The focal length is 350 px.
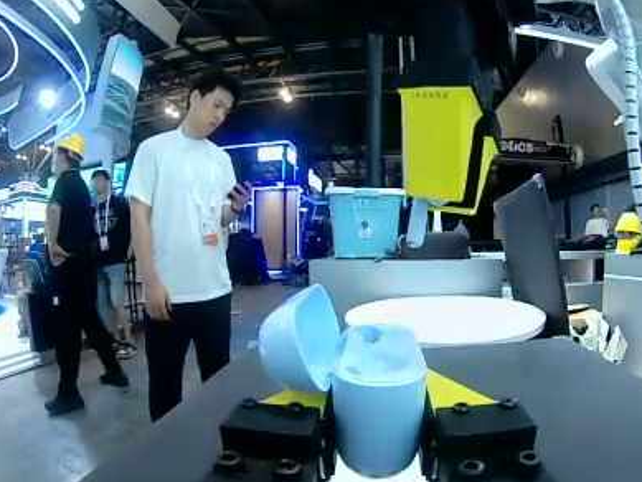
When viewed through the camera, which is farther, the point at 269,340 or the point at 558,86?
the point at 558,86

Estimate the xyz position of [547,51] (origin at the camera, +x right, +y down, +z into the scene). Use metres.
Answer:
(3.502, -3.112, 4.110)

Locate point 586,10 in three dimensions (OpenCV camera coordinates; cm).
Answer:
(275.2, -257.8, 231.2)

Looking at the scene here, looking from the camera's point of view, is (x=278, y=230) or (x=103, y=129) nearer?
(x=103, y=129)

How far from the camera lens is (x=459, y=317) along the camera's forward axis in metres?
0.972

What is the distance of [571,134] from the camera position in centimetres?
406.6

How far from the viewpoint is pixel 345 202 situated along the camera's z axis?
1498 mm

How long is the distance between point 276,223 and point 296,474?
5.513m

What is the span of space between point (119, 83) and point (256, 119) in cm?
347.7

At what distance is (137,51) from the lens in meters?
2.835

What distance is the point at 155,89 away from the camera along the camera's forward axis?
218.73 inches

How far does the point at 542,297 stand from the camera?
3.125 feet

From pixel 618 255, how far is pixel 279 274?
4.572 metres

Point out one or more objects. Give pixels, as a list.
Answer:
- lid [299,337]

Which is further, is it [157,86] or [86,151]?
[157,86]

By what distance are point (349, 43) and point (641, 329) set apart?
5.276 metres

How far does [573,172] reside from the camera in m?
4.354

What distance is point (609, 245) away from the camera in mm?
2016
